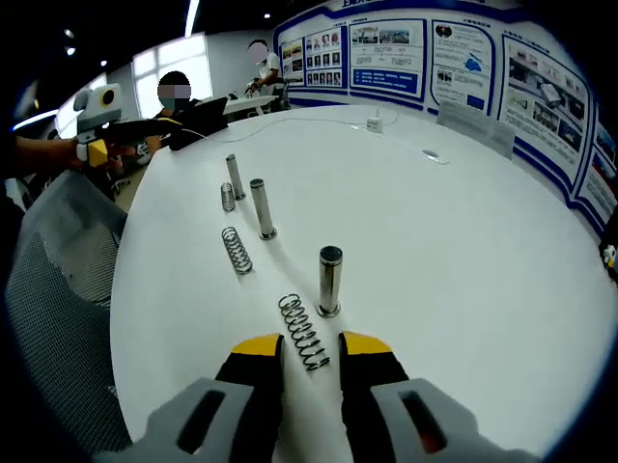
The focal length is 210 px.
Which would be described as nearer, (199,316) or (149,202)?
(199,316)

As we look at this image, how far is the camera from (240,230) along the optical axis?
200 millimetres

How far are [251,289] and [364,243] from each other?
0.348 ft

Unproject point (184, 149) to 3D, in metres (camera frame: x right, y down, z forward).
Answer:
(-0.386, -0.272, 0.484)

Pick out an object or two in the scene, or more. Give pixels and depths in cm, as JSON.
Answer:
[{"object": "end spring", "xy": [301, 333], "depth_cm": 12.4}, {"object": "end pin", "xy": [328, 280], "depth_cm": 10.3}]

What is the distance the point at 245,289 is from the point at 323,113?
761 mm

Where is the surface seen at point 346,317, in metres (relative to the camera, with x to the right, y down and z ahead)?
(0.023, 0.054, 0.131)

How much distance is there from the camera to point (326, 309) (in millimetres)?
128

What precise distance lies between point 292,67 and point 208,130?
12.595 ft

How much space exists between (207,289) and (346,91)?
3.16 m

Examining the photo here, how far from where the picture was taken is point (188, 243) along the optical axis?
18.8cm

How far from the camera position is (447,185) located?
0.876ft

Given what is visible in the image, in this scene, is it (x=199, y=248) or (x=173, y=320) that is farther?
(x=199, y=248)

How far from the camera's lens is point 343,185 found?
25.8 cm

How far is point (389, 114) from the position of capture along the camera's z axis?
751 millimetres

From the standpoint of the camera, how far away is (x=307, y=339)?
12.1 centimetres

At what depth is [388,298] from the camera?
14.0 centimetres

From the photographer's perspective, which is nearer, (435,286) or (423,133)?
(435,286)
